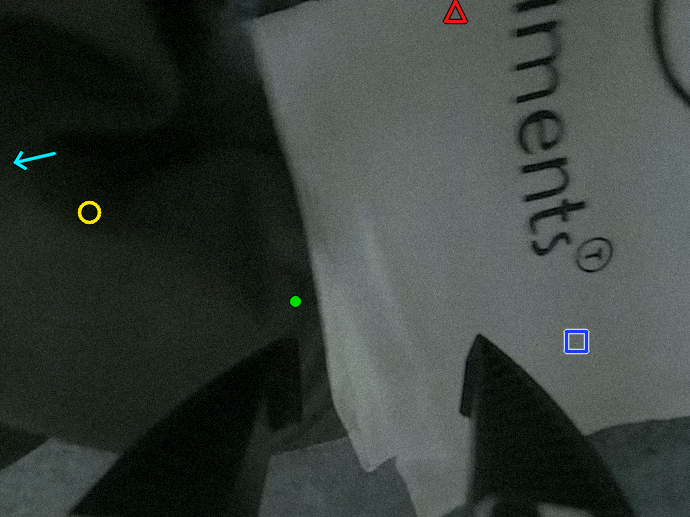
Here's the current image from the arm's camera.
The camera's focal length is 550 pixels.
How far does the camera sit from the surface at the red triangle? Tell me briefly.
The surface at the red triangle sits about 15 centimetres away.

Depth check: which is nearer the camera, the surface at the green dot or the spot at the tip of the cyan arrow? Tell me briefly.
It looks like the spot at the tip of the cyan arrow is nearer.

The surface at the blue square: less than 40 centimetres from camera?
yes

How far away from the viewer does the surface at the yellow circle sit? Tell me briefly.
11 centimetres or so.

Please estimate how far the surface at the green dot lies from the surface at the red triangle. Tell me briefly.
About 9 centimetres.

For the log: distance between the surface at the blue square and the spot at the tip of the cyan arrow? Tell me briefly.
Estimated: 17 centimetres.

